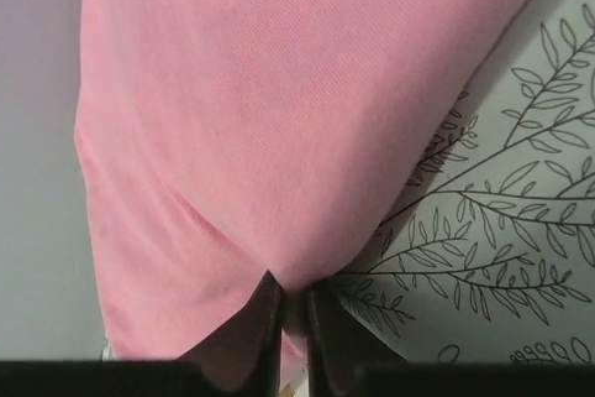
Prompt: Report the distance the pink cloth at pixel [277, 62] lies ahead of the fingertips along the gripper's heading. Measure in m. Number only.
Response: 0.03

